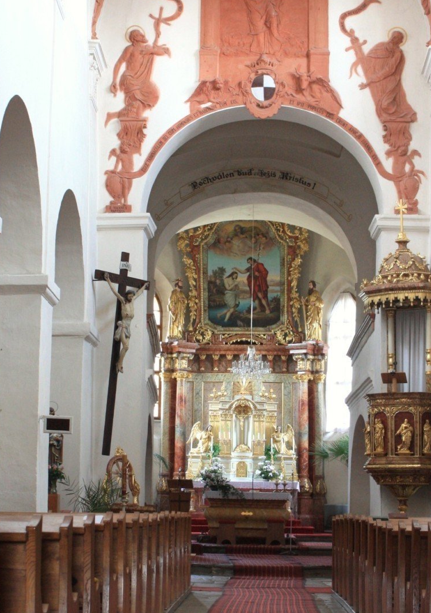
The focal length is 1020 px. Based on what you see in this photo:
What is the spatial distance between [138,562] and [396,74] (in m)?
9.47

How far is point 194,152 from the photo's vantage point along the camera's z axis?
56.1ft

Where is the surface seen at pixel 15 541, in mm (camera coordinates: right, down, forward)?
(-683, 803, 3481)

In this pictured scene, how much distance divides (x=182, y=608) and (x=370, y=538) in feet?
7.76

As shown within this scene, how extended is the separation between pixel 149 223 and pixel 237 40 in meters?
2.84

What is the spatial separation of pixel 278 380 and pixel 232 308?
6.95 ft

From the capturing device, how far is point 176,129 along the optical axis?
14.1 metres

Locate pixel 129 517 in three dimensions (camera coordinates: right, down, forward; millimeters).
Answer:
(-502, 1235, 5957)

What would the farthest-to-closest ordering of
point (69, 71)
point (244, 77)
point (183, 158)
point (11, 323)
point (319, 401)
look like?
point (319, 401), point (183, 158), point (244, 77), point (69, 71), point (11, 323)

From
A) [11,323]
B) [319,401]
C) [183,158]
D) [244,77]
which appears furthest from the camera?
[319,401]

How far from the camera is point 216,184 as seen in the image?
59.3 feet

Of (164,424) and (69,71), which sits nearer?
(69,71)

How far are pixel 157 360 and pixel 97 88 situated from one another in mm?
12228

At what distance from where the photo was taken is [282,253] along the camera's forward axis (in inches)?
980

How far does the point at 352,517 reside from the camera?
9174mm

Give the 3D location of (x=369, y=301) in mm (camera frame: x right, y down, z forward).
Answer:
(1986, -70, 13151)

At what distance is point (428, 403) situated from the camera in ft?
40.4

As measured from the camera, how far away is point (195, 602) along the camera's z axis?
30.4 ft

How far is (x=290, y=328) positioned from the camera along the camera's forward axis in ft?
81.4

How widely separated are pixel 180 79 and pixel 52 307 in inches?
210

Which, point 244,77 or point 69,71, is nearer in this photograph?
point 69,71

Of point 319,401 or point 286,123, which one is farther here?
point 319,401

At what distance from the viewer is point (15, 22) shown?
8.65 metres
